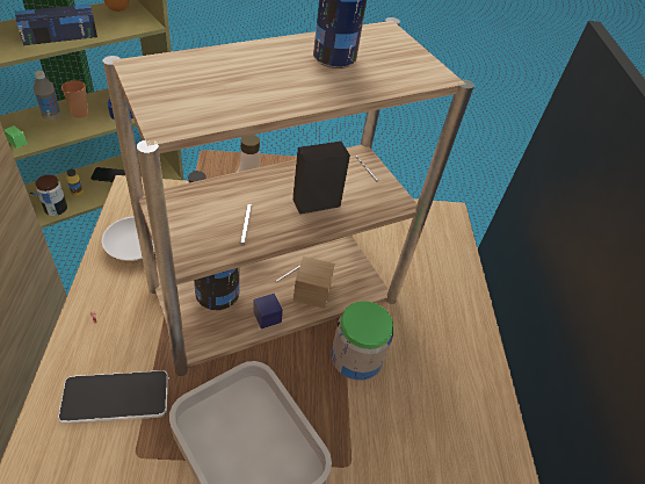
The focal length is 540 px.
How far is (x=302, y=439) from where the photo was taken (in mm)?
765

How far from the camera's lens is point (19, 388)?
117.8 centimetres

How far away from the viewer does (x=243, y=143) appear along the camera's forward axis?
841 mm

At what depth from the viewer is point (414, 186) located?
2289mm

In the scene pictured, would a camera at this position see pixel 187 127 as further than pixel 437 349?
No

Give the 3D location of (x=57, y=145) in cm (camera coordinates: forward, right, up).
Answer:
(172.5, -86.9, 31.6)

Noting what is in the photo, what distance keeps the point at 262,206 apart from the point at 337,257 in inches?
10.50

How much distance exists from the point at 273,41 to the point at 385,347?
448mm

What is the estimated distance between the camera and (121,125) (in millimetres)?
657

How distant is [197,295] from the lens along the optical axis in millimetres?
873

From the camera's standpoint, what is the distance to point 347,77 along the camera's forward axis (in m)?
0.63

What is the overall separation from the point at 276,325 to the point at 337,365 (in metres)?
0.12

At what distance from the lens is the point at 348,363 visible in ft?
2.66

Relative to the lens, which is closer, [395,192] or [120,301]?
[395,192]

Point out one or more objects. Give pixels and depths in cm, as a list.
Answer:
- tray (249, 445): 75.0 cm
- block (267, 310): 85.4 cm
- phone (114, 397): 76.6 cm

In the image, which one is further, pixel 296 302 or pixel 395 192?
pixel 296 302

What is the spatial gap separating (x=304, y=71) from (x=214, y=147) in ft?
5.77

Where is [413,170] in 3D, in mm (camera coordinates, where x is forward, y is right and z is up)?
(2363, 394, 312)
